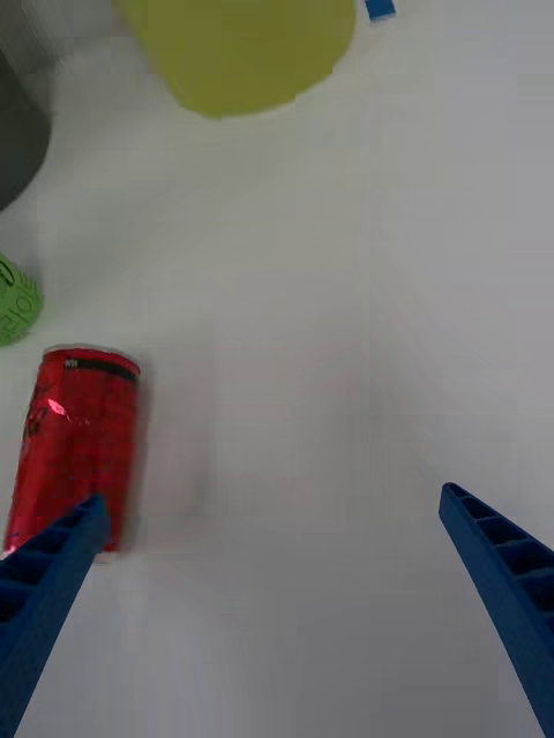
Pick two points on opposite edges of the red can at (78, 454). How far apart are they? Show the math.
True size ≈ 5.1 cm
Endpoints: (22, 446), (131, 462)
Apparent size = √((131 − 22)² + (462 − 446)²) = 110 px
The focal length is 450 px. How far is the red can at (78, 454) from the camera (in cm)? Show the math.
Distance = focal length × true size ÷ apparent size = 450 × 5.1 ÷ 110 = 20.9 cm
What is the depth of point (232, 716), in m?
0.195
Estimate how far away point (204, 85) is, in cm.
31.8
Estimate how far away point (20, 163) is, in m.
0.361
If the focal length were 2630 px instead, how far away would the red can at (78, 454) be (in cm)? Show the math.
Distance = focal length × true size ÷ apparent size = 2630 × 5.1 ÷ 110 = 121.9 cm
